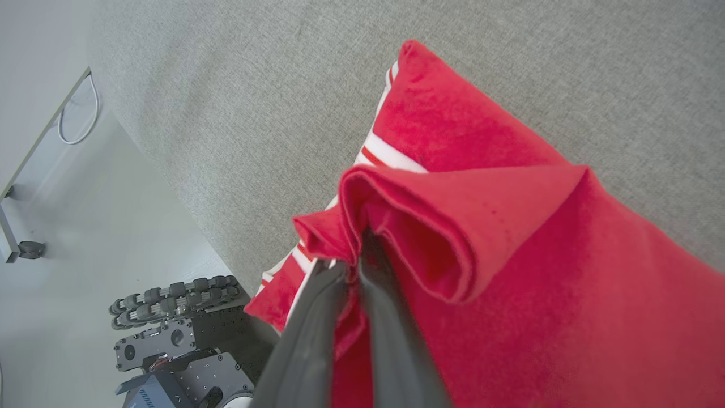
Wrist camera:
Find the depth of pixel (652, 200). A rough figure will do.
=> Roughly 11 cm.
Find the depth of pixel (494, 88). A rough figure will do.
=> Roughly 14 cm.
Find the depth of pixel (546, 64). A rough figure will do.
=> Roughly 14 cm.
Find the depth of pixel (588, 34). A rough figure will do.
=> Roughly 13 cm.
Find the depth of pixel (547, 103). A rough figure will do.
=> Roughly 13 cm.
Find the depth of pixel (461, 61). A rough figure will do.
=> Roughly 15 cm.
